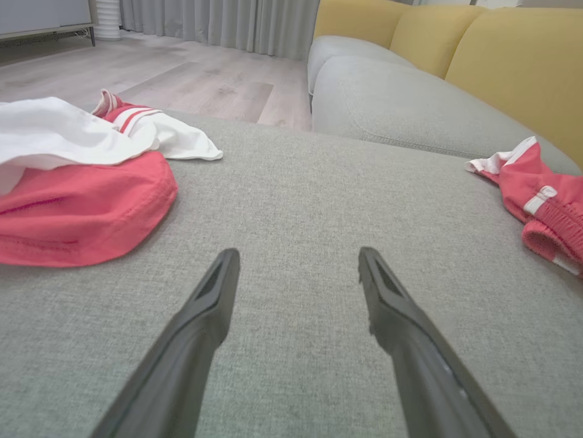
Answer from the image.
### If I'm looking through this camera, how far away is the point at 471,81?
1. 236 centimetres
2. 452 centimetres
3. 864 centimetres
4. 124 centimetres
4.

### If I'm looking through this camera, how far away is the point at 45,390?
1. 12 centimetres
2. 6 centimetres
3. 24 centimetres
1.

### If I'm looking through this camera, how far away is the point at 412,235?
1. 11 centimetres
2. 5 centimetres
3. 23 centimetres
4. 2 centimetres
3.

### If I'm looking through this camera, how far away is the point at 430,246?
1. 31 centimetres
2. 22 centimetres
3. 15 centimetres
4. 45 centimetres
2.

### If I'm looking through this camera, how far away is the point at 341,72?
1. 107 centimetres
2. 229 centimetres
1.

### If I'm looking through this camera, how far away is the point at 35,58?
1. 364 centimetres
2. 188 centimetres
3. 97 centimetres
2.

